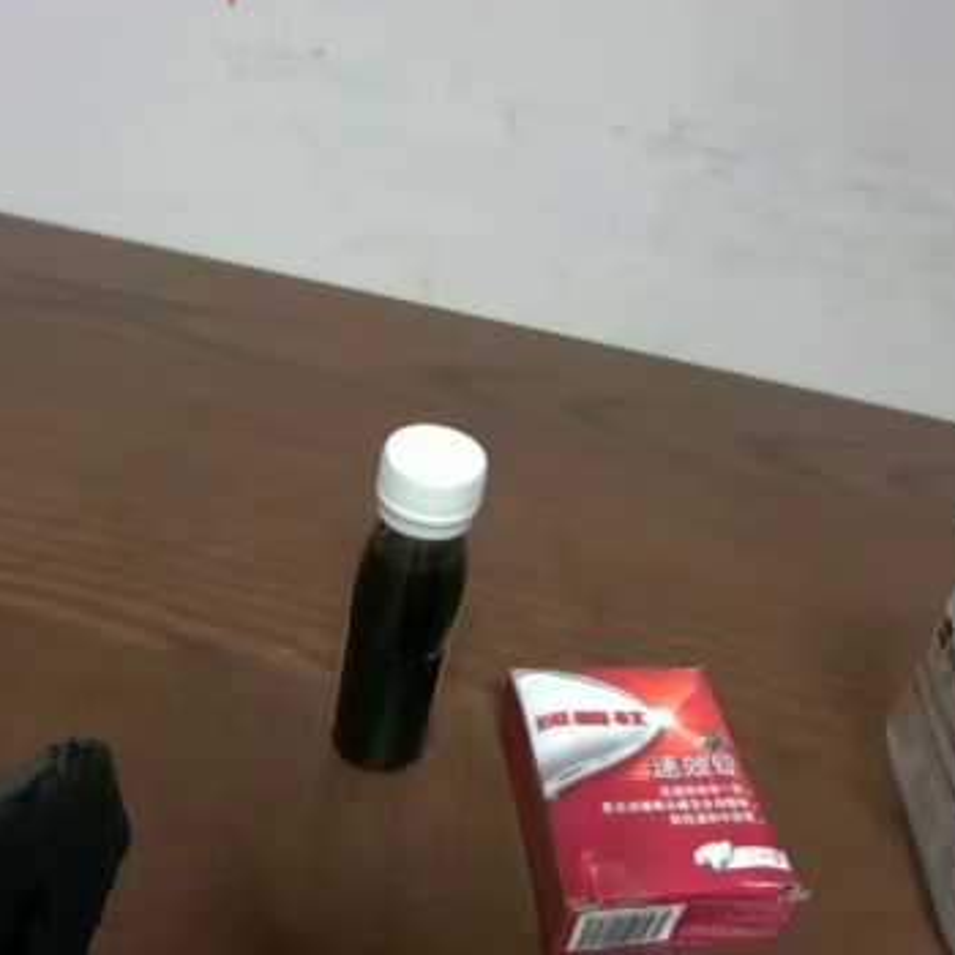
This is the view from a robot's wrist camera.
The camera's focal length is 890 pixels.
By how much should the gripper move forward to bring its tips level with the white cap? about 14.4 cm
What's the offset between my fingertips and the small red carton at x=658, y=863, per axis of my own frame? right 3.9 cm / down 13.4 cm / forward 10.0 cm
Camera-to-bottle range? about 25.1 cm
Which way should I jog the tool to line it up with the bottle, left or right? left
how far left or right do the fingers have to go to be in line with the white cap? left 2.3 cm
